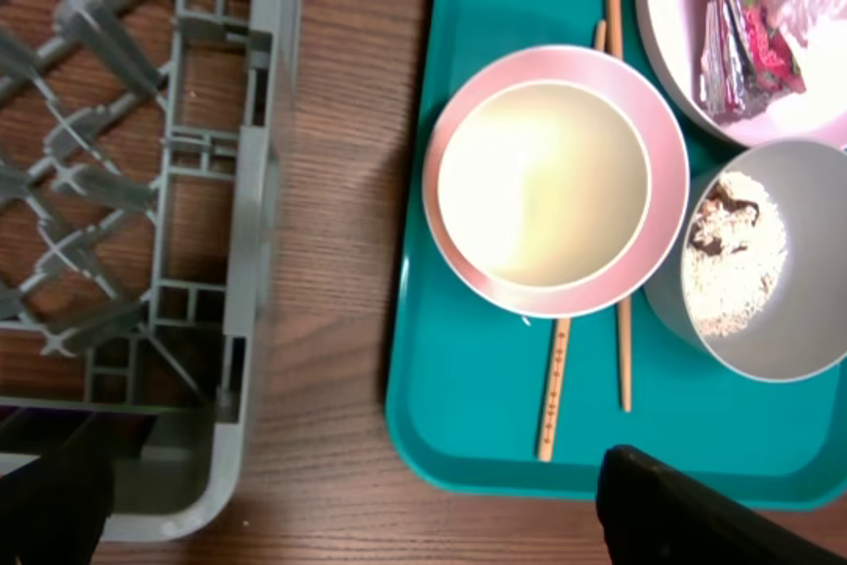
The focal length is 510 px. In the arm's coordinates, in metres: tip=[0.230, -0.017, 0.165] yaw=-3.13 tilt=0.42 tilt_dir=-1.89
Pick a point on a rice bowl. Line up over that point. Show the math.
Rice bowl: pixel (748, 267)
Where the gripper would land: (306, 329)
Gap right in the picture ~ 0.250 m
Gap up in the picture ~ 0.034 m
Picture right, in the arm's axes = (cos(yaw), sin(yaw)) = (cos(-3.13), sin(-3.13)) = (-1.000, -0.012)
Picture up, in the arm's axes = (-sin(yaw), cos(yaw)) = (0.012, -1.000)
Move = gap right * picture right + gap up * picture up = 0.250 * (-1.000, -0.012) + 0.034 * (0.012, -1.000) = (-0.250, -0.037) m
Target = tip + move = (0.230, -0.017) + (-0.250, -0.037) = (-0.020, -0.054) m
Distance to move = sqrt((-0.250)**2 + (-0.037)**2) = 0.253 m
Lined up already (within 0.02 m)? 0.253 >= 0.02, so no
